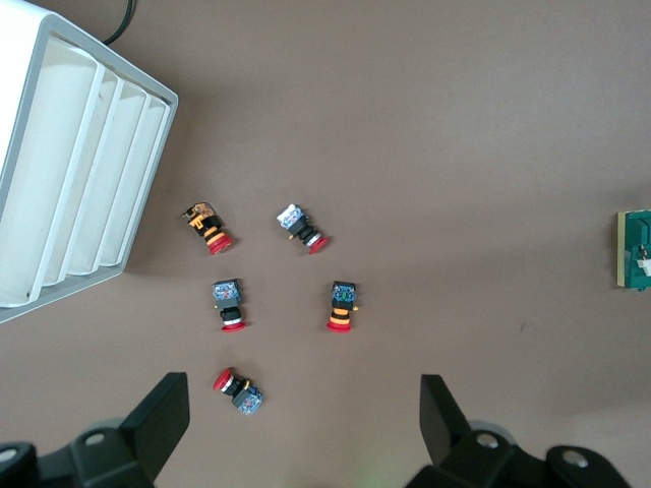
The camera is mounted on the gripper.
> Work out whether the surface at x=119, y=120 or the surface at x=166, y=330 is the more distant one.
Farther: the surface at x=166, y=330
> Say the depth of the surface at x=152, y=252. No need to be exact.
62 cm or so.
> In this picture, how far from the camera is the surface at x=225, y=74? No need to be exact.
Close to 58 cm.
